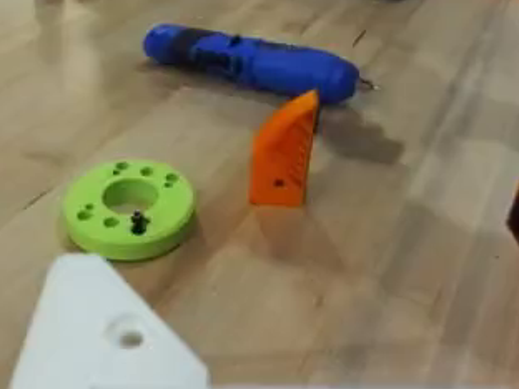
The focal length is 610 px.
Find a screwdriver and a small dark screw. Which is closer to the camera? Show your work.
Screwdriver: pixel (283, 68), depth ≈ 54.3 cm
Small dark screw: pixel (138, 220), depth ≈ 38.8 cm
Depths: 38.8 < 54.3
Closer: small dark screw
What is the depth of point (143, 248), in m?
0.39
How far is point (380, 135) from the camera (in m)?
0.53
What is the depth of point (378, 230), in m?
0.43
